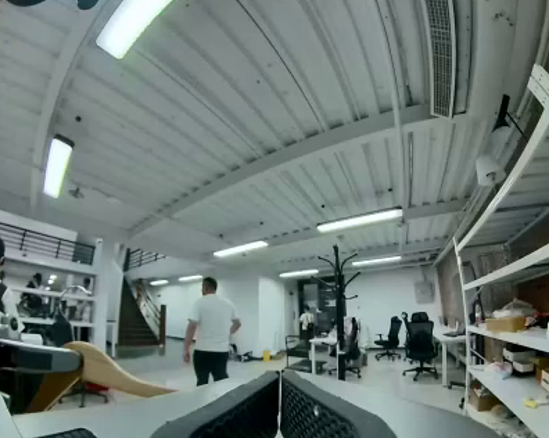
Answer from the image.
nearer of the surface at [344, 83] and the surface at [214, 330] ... the surface at [344, 83]
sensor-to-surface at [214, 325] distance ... 194 centimeters
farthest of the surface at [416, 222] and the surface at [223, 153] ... the surface at [416, 222]
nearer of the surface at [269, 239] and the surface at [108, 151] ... the surface at [108, 151]
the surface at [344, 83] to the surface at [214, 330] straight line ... 258 centimeters
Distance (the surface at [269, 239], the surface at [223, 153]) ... 262 centimeters
